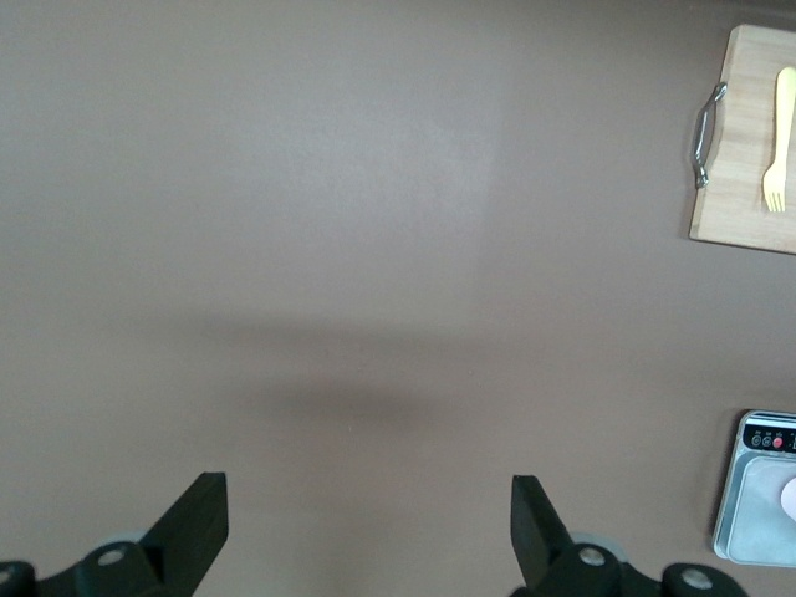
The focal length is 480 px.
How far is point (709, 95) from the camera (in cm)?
55.1
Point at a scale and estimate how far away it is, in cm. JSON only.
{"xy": [756, 486], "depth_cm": 59.5}
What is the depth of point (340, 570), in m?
0.602
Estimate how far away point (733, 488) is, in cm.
60.3
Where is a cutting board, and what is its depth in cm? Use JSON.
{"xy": [746, 137], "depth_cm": 55.4}
